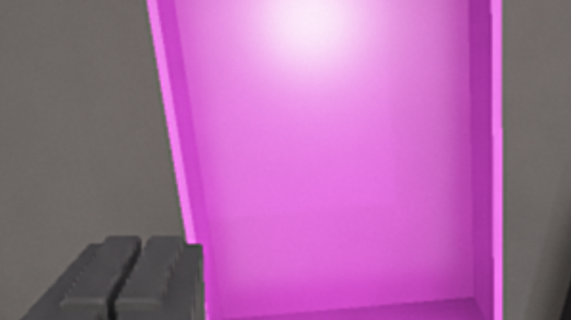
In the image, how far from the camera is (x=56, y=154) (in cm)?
29.6

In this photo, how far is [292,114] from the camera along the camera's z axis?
0.29 metres

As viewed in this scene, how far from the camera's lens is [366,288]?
1.000 ft

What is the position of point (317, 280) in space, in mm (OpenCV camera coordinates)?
(14, 55, 305)

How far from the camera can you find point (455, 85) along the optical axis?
28.2 centimetres

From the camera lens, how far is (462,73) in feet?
0.92

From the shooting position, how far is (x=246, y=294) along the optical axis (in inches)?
12.08

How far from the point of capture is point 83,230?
30.5 centimetres

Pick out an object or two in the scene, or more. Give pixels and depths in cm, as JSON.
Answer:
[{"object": "tray", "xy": [332, 106], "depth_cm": 28.6}]

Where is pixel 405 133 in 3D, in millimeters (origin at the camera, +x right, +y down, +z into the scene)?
(50, -11, 288)

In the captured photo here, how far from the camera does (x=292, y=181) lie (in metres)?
0.29
